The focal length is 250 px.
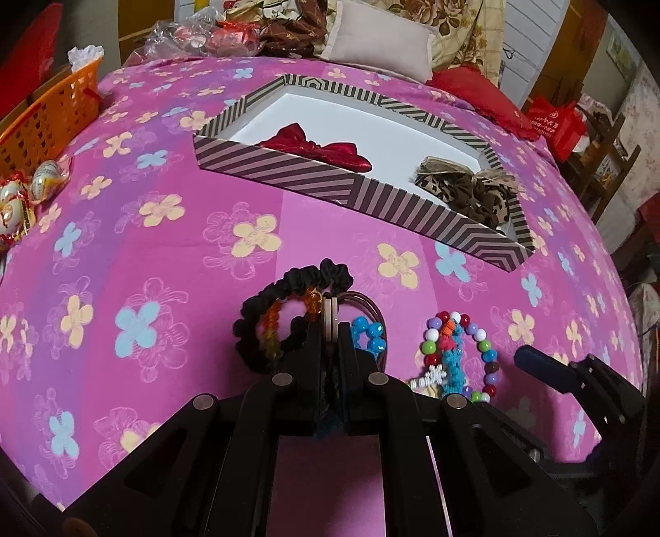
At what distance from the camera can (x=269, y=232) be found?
0.597 feet

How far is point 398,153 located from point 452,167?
2.90 inches

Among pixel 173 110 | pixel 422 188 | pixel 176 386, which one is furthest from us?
pixel 173 110

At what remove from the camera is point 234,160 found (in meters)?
0.190

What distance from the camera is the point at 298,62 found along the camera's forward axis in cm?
47.2

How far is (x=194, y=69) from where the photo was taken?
15.61 inches

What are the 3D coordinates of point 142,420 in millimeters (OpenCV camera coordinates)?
(-106, 87, 99)

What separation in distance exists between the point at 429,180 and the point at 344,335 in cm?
20.4

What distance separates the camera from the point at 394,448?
51mm

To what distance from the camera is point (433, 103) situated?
1.490ft

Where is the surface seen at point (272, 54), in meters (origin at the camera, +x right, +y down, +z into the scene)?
(-0.181, -0.721, 0.610)

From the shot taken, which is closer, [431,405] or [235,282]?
[431,405]

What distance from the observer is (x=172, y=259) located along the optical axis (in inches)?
6.15

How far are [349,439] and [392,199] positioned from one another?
16.7 centimetres

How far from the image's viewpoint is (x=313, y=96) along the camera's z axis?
12.69 inches

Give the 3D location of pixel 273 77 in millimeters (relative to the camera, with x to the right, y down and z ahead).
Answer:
(-102, -370, 378)

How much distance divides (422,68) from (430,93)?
16.19 inches

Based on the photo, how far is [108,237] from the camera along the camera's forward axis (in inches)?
6.02

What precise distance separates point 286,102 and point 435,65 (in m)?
0.872

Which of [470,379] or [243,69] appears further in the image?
[243,69]

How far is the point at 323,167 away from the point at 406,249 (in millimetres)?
91

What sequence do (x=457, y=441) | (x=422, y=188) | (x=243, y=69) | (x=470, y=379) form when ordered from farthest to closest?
1. (x=243, y=69)
2. (x=422, y=188)
3. (x=470, y=379)
4. (x=457, y=441)
